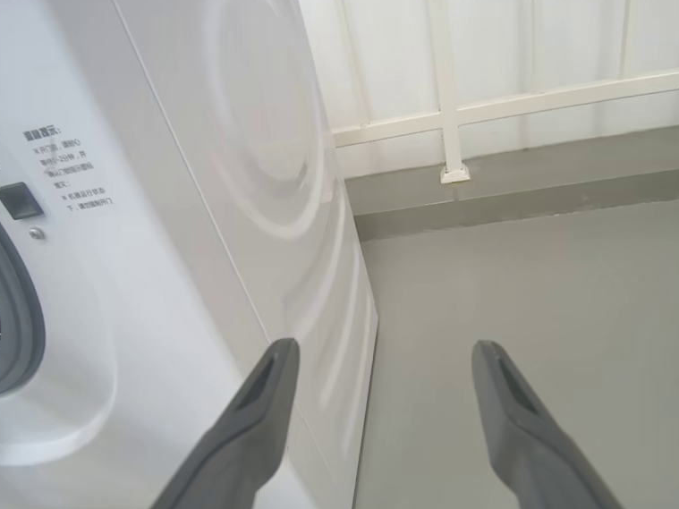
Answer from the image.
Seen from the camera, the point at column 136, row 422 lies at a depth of 35.7 centimeters.
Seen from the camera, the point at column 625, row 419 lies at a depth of 51.3 centimeters.
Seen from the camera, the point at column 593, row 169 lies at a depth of 96.1 centimeters.
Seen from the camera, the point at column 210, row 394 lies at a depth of 32.4 centimeters.
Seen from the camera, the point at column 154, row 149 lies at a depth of 25.4 centimeters.
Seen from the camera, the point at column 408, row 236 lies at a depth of 103.6 centimeters.
